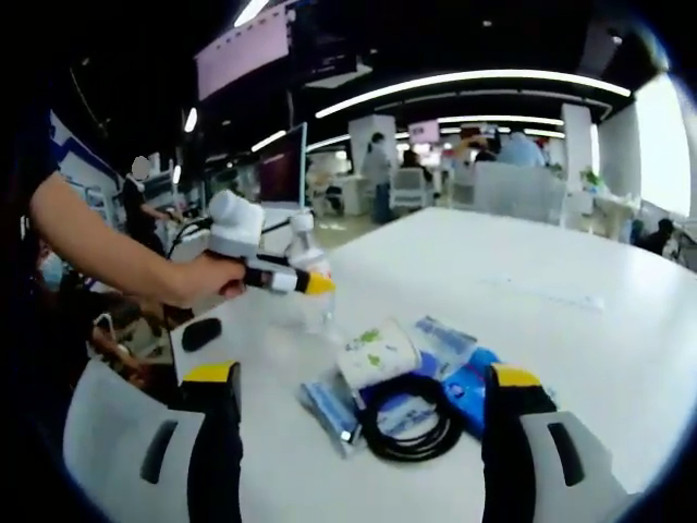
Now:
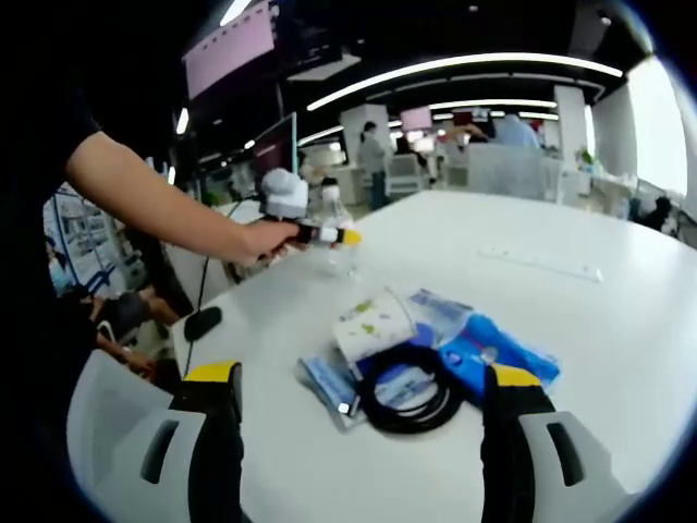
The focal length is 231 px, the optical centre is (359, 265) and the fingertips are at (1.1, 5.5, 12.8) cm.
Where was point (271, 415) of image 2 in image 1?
[272, 437]
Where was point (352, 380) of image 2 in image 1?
[354, 408]
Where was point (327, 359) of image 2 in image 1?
[329, 385]
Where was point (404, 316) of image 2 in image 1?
[409, 347]
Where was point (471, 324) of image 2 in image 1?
[475, 357]
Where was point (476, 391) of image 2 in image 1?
[476, 423]
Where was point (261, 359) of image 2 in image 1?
[262, 378]
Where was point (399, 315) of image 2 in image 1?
[404, 346]
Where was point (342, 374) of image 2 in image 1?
[345, 401]
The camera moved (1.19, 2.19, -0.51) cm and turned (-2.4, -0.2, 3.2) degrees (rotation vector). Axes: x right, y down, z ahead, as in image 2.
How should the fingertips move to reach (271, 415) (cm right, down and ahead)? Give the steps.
Same point in image 1: (272, 437)
Lens distortion: too large to triangulate
Depth ≈ 21.1 cm
Right of the camera ≈ -10.1 cm
Down from the camera ≈ 17.3 cm
Offset = (right, down, depth) - fingertips = (-10.1, 17.3, 21.1) - (1.1, 5.5, 12.8) = (-11.2, 11.8, 8.3) cm
Between the fingers? no
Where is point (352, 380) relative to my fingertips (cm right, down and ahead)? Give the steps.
Same point in image 1: (354, 408)
Lens distortion: too large to triangulate
Depth ≈ 24.2 cm
Right of the camera ≈ -0.8 cm
Down from the camera ≈ 13.2 cm
Offset = (right, down, depth) - fingertips = (-0.8, 13.2, 24.2) - (1.1, 5.5, 12.8) = (-1.9, 7.7, 11.4) cm
Between the fingers? no
